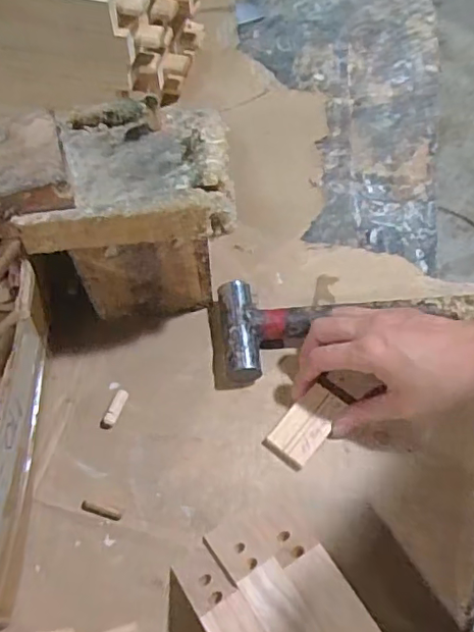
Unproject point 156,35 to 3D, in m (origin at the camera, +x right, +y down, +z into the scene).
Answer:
(-0.077, -0.269, 0.560)

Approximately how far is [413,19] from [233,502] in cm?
62.8

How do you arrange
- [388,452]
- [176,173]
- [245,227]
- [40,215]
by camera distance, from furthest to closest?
[245,227] → [388,452] → [176,173] → [40,215]

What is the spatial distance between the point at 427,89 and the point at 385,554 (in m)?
0.509

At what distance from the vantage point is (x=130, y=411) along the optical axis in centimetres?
48.1

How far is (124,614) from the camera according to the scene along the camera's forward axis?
0.409 meters

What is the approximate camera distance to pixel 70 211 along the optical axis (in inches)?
15.05

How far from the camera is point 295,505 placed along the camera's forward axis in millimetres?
449

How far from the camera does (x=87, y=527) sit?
0.437 metres

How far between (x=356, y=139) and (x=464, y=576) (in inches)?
17.20

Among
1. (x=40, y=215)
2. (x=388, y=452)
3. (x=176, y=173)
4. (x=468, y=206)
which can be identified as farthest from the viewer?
(x=468, y=206)

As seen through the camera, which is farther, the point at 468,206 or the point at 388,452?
the point at 468,206

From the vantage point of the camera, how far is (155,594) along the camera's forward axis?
416mm

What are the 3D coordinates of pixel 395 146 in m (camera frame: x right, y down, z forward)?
(0.169, -0.182, 0.629)

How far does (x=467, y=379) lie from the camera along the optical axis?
40.5cm

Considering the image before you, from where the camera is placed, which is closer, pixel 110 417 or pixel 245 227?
pixel 110 417

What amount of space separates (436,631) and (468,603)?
3.0 cm

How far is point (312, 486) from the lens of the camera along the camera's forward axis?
456mm

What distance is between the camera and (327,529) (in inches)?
17.37

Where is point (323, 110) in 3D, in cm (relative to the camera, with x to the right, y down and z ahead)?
(9.7, -22.9, 65.5)

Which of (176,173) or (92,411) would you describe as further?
(92,411)

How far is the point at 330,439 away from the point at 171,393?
13.6 cm

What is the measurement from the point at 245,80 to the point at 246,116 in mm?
65
